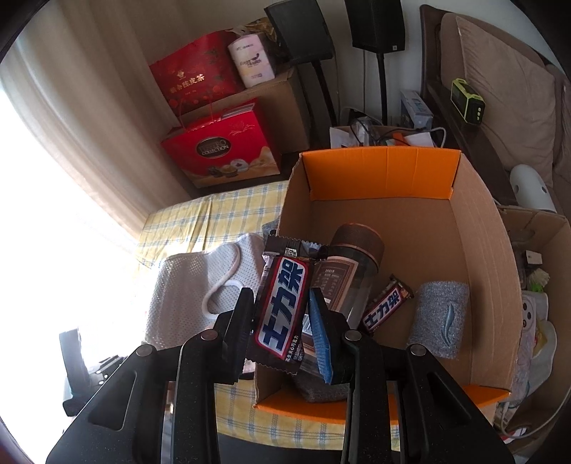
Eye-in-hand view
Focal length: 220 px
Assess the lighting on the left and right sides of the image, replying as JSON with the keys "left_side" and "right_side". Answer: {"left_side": "very bright, overexposed near the curtain", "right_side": "dimmer"}
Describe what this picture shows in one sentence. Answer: A black gripper holds a dark packet with a red panel over an open cardboard box of assorted items, with red packages and black speakers in the background.
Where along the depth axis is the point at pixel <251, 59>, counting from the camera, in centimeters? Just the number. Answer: 42.1
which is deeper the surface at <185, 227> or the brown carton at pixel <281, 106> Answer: brown carton at pixel <281, 106>
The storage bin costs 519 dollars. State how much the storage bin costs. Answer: The storage bin costs 519 dollars.
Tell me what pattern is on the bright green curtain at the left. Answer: The curtain at the left isn't green; it's a plain whitish-beige.
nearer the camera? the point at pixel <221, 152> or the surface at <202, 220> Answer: surface at <202, 220>
